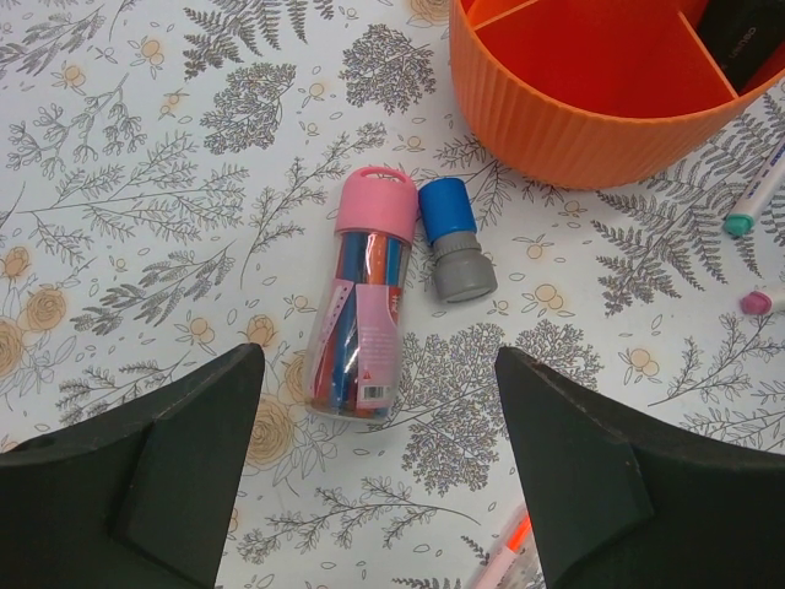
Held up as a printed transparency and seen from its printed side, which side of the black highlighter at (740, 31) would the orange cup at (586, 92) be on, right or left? left
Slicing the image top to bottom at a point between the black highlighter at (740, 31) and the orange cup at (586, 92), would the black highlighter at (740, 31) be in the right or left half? right
